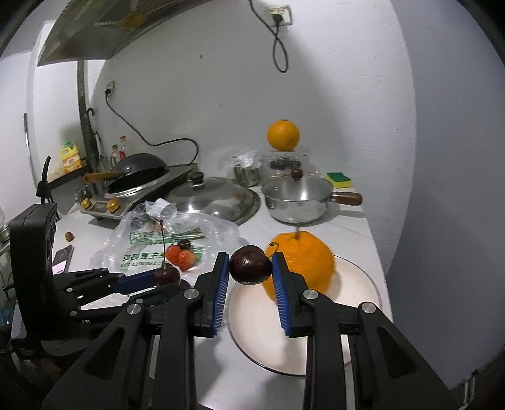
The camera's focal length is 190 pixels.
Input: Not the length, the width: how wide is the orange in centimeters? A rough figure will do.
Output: Approx. 9cm
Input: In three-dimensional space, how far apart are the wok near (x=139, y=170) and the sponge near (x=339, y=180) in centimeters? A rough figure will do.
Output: Approx. 70cm
